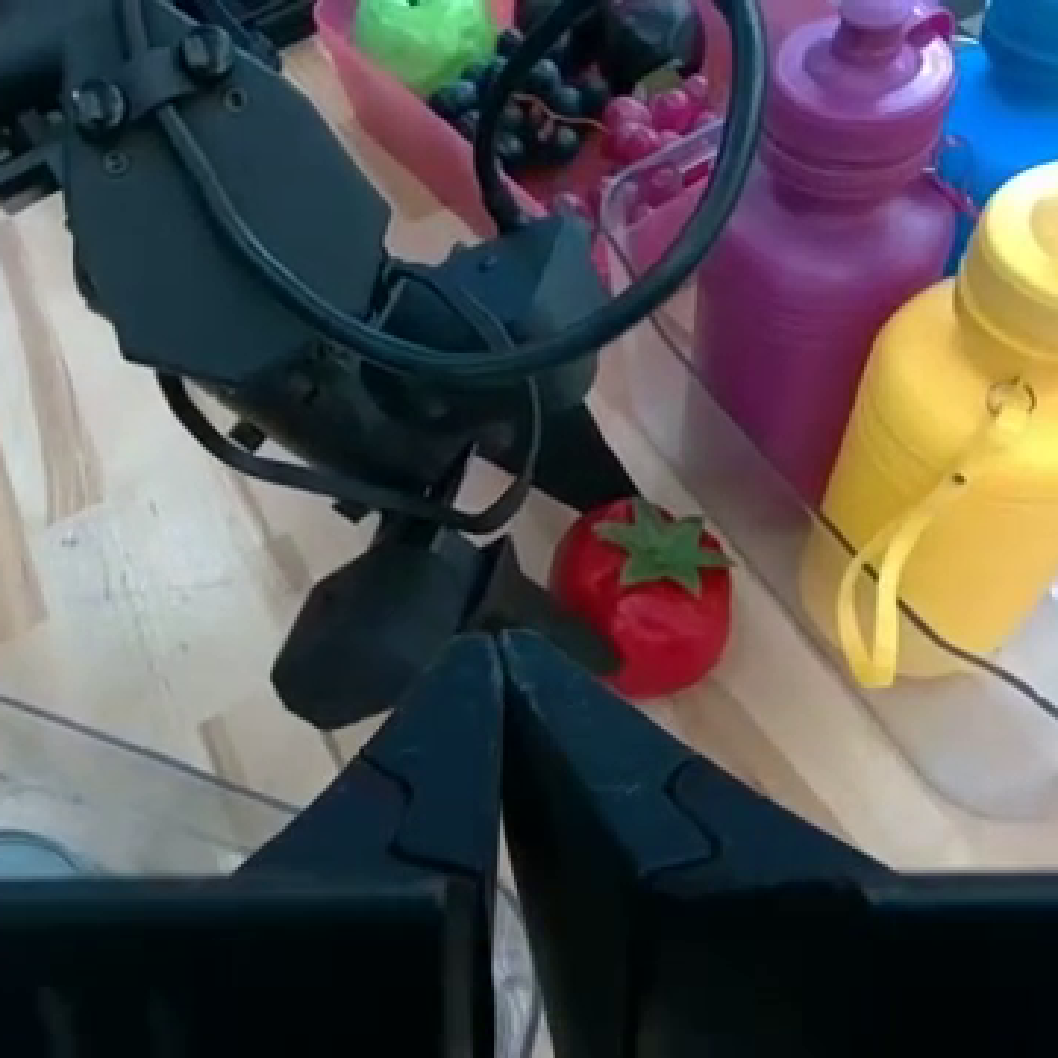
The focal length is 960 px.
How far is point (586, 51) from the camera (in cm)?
50.3
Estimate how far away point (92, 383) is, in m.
0.490
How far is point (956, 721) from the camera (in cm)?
33.2
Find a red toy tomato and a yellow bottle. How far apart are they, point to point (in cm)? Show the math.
Red toy tomato: pixel (639, 568), depth ≈ 31.7 cm
Yellow bottle: pixel (1009, 430), depth ≈ 22.8 cm
Difference in the image plane ≈ 7.9 cm
Depth difference = 31.7 - 22.8 = 8.9 cm
Straight-line distance = √(difference in the image plane² + depth difference²) = √(7.9² + 8.9²) = 11.9 cm
